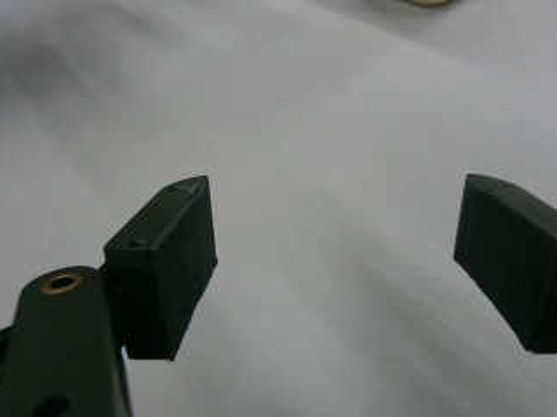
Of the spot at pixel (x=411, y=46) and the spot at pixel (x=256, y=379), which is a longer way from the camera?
The spot at pixel (x=411, y=46) lies farther out.
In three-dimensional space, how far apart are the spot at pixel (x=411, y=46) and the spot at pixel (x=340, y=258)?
Just about 143 millimeters.
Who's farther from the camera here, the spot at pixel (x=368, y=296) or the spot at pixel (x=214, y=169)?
It's the spot at pixel (x=214, y=169).
